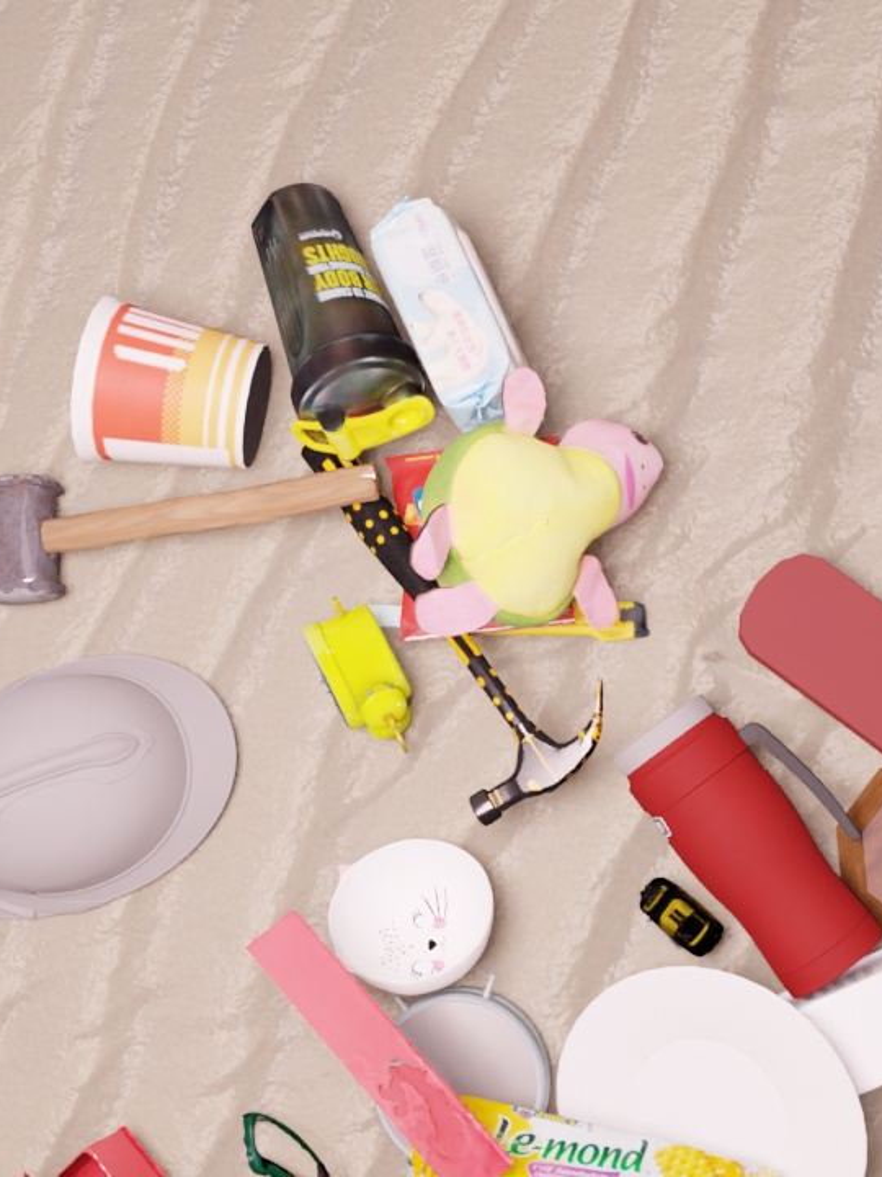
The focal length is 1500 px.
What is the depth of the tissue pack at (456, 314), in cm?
108.0
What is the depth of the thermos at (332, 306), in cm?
109.6
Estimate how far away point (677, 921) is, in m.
1.009
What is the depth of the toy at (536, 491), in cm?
101.9
